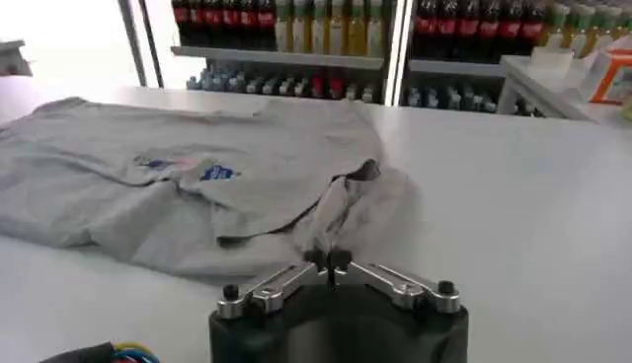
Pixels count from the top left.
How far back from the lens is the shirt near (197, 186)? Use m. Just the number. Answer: 0.331
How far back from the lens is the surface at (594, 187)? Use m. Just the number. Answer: 0.383
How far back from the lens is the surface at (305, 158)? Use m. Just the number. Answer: 0.410
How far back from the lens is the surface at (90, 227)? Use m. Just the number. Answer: 0.280
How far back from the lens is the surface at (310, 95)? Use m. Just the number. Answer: 1.386
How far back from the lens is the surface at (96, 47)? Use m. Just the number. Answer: 2.172
